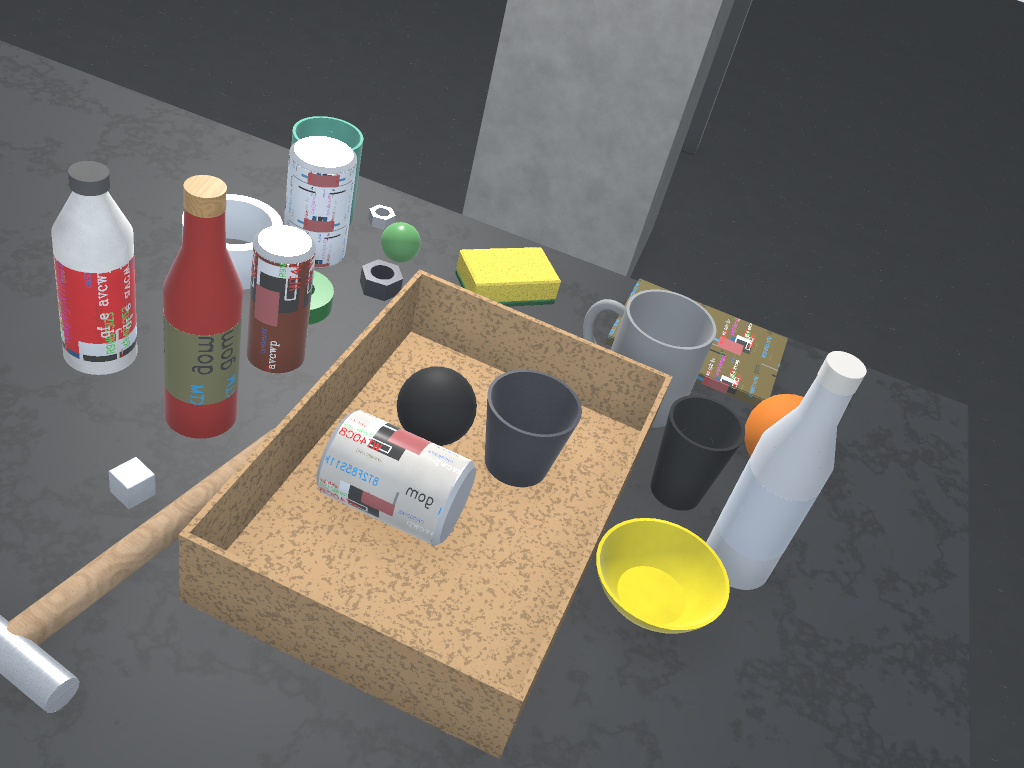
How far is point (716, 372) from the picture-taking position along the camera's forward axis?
1.084 metres

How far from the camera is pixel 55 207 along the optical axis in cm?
107.5

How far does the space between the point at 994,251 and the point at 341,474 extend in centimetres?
255.8

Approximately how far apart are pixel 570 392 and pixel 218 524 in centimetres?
31.6

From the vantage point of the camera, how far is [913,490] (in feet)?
3.378

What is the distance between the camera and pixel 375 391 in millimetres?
969

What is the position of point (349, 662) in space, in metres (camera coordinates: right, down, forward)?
(-0.113, 0.194, 0.730)

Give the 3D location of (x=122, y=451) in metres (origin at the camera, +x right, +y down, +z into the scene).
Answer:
(-0.319, 0.055, 0.858)

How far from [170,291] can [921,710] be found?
673mm

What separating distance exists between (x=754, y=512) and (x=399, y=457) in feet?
0.935

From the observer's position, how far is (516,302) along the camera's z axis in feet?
3.644

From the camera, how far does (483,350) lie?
1.022 meters

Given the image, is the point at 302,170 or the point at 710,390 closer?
the point at 302,170

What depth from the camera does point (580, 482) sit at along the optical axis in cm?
93.8

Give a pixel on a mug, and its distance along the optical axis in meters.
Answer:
(667, 327), 1.039 meters

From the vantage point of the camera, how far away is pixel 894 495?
1018mm

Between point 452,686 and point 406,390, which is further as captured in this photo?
point 406,390

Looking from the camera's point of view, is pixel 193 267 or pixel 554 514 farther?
pixel 554 514
